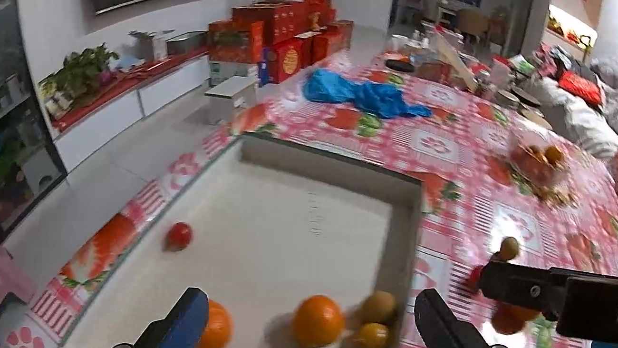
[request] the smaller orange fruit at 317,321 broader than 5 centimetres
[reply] No.
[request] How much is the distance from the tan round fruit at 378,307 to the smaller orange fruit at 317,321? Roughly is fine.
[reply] ~5 centimetres.
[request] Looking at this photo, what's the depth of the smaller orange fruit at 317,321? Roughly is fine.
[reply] ~18 centimetres.
